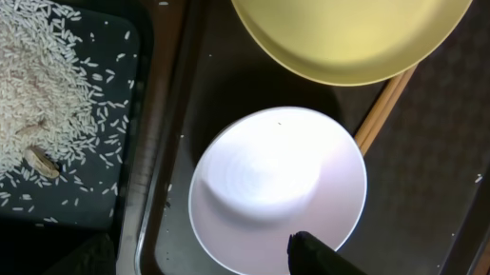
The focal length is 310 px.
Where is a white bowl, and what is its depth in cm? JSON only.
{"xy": [278, 185], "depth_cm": 24.5}
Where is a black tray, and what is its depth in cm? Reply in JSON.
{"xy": [413, 243], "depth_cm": 27.7}
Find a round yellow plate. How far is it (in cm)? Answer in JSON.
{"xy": [347, 23], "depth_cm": 22.4}
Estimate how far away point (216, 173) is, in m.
0.23
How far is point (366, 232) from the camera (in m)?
0.27
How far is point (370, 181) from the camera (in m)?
0.26
